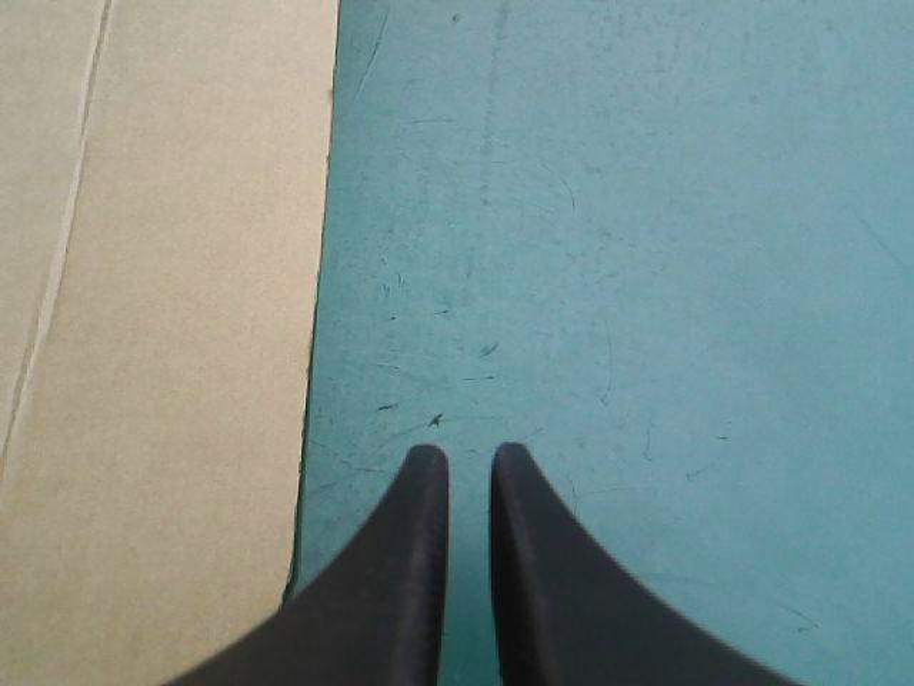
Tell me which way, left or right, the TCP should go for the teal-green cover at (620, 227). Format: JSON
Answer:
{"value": "right"}
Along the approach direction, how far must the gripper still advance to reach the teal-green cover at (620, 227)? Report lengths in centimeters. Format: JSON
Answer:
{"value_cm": 17.0}
